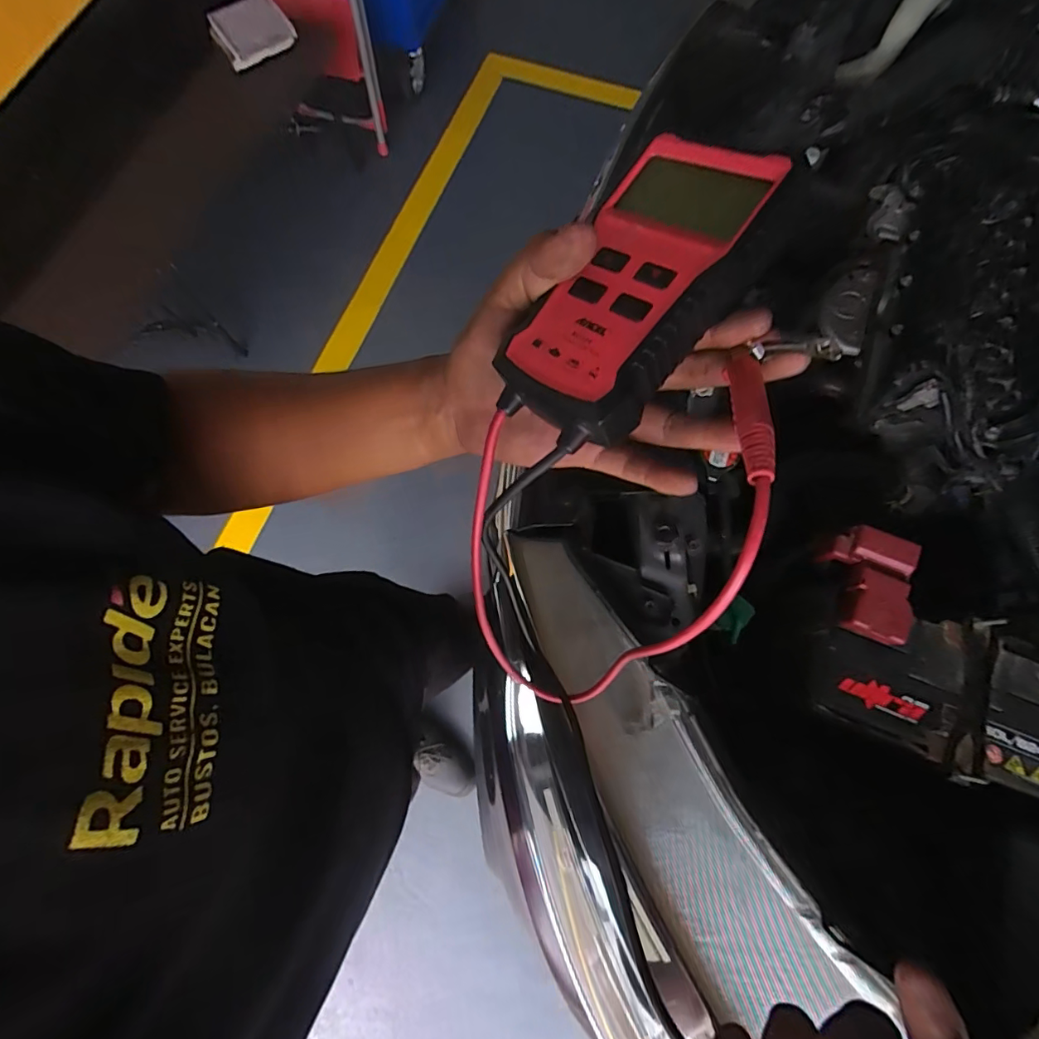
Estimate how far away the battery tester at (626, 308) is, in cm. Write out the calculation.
Opposite edges: (751, 154), (545, 421)
True size ≈ 15.7 cm
Size in the image = sqrt((751 - 545)^2 + (421 - 154)^2) = 337 px
Focal length ≈ 490 px
Distance = focal length * true size / size in the image = 490 * 15.7 / 337 = 22.8 cm
